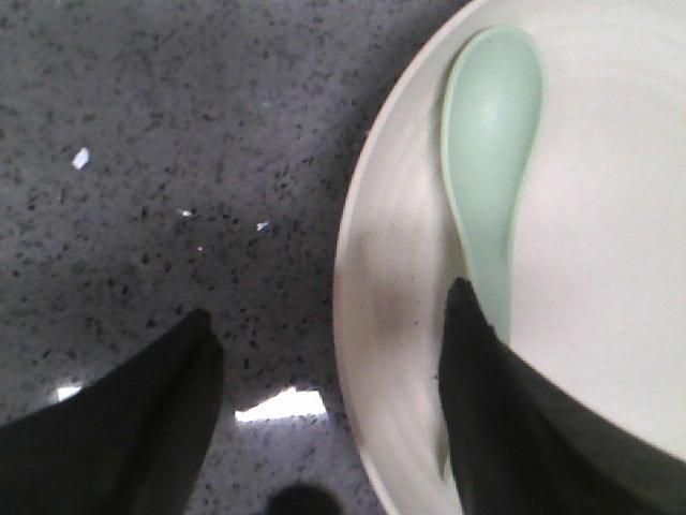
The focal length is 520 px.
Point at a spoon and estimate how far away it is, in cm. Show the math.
Pixel: (493, 141)
Endpoints: (443, 175), (521, 186)
Apparent size = √((521 - 443)² + (186 - 175)²) = 79 px
Physical size ≈ 2.8 cm
Depth = focal length × physical size / apparent size = 520 × 2.8 / 79 = 18.4 cm
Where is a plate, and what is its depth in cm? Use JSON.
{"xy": [370, 279], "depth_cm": 16.7}
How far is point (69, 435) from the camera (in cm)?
7.0
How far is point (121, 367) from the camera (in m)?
0.09
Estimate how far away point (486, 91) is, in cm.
17.2
